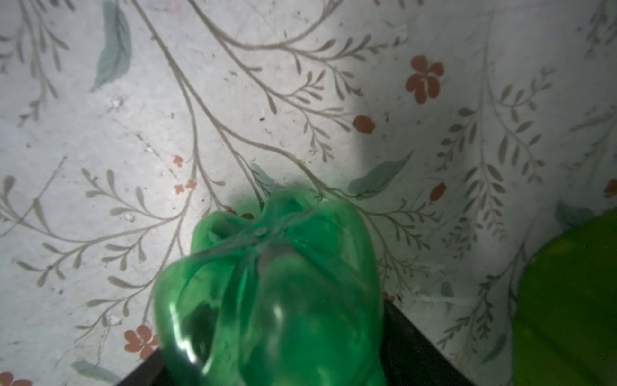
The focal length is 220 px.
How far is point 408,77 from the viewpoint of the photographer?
0.086 m

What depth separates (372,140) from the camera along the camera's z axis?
0.091 meters

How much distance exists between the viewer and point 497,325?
13.4 centimetres

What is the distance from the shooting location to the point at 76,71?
0.071m

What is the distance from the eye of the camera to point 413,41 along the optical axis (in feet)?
0.270

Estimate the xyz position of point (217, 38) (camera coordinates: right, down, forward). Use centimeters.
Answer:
(-2.7, -4.8, 7.4)

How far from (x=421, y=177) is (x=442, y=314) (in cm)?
8.3

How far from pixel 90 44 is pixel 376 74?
0.099 metres

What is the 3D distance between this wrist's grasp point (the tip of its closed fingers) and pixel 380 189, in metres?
0.063

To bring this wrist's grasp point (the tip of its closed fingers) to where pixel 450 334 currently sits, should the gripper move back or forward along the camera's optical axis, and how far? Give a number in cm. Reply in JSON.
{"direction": "forward", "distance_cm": 3.7}

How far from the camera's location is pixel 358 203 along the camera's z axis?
3.87 inches

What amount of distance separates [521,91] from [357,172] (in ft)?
0.258

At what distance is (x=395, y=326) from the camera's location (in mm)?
72

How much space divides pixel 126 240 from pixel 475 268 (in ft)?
0.567

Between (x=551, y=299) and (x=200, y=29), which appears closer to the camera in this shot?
(x=200, y=29)

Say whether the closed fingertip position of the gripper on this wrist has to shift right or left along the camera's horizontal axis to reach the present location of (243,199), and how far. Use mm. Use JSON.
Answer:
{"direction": "left", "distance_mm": 22}

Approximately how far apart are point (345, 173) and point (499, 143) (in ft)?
0.242

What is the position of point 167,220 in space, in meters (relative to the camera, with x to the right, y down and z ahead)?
(-0.054, 0.012, 0.089)

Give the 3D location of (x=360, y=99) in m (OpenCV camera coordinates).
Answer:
(0.025, -0.033, 0.086)

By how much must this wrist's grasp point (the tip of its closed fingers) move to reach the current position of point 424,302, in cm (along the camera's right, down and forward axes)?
(7.3, 1.0, 2.7)

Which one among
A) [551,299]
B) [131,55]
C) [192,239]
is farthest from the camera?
[551,299]

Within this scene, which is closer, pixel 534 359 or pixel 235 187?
pixel 235 187

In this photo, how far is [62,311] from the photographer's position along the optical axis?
0.094m

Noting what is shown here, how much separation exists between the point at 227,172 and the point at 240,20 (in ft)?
0.164

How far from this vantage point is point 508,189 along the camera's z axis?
4.22 inches

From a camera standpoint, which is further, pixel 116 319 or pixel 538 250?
pixel 538 250

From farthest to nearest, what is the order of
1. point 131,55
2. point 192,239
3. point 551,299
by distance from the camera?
point 551,299 > point 192,239 > point 131,55
